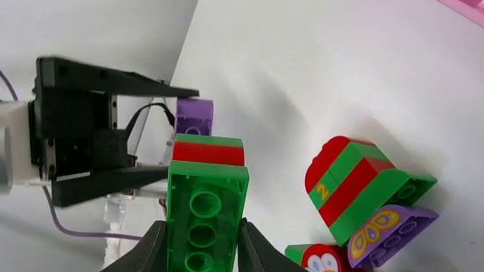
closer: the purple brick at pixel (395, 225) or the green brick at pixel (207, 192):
green brick
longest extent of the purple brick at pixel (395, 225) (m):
0.062
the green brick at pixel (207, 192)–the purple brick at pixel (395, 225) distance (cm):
16.0
